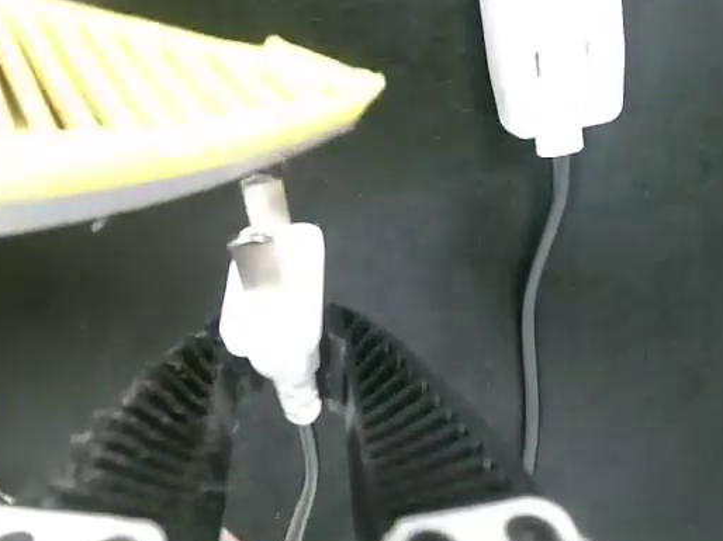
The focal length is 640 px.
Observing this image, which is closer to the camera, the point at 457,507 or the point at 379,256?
the point at 457,507

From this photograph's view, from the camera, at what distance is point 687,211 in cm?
20.0

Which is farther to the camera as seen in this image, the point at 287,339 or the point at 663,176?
the point at 663,176

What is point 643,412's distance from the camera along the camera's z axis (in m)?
0.230

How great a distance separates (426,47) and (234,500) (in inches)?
6.97

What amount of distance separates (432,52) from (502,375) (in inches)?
4.35

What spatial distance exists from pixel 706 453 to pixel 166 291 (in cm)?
19.8

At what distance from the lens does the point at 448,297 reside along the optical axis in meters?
0.209

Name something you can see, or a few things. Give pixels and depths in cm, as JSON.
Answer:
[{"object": "white outlet socket", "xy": [550, 24], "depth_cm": 15.5}, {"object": "white two-prong plug", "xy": [272, 295], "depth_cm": 11.5}]

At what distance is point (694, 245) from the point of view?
0.205 meters

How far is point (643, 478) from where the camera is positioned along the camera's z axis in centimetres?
24.3

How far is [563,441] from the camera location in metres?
0.235

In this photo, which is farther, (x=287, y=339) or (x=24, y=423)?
(x=24, y=423)

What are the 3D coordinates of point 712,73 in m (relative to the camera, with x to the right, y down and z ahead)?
(0.099, -0.056, 0.183)

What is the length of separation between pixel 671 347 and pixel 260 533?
16.4 centimetres

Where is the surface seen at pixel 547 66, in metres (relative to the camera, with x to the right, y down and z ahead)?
(0.046, -0.050, 0.159)

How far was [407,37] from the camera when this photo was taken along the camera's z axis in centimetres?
17.5

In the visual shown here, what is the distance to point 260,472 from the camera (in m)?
0.239
